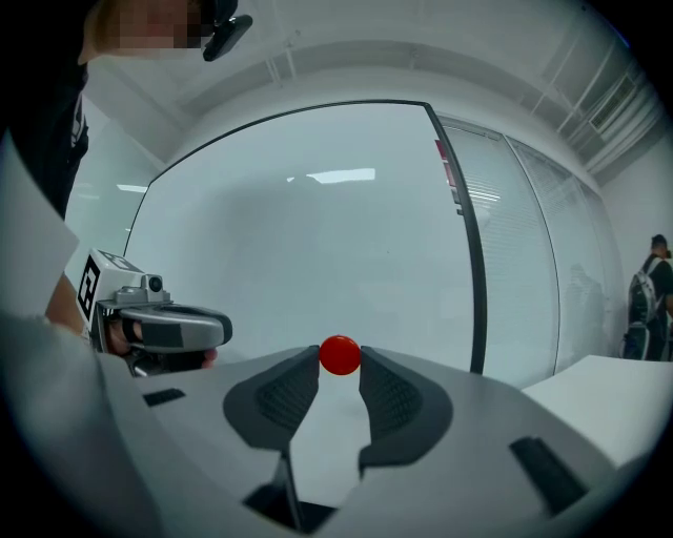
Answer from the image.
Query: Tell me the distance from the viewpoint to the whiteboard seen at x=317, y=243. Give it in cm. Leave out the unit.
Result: 22.9
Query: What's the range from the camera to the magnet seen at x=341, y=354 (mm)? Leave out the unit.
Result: 104
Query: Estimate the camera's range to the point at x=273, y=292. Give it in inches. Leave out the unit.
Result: 8.9
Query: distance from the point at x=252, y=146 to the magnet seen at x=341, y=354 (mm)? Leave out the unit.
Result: 472
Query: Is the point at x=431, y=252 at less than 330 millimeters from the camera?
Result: yes
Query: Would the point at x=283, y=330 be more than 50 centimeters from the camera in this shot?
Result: no
